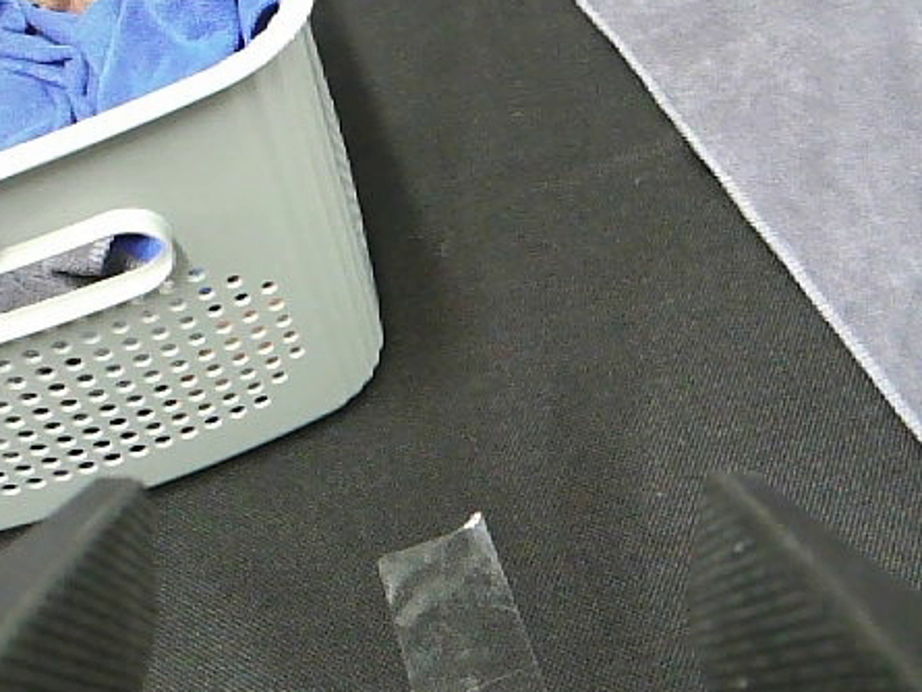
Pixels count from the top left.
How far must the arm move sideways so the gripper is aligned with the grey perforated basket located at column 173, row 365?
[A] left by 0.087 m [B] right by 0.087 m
A

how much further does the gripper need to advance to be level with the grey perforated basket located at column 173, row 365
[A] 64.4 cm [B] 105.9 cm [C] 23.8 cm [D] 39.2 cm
C

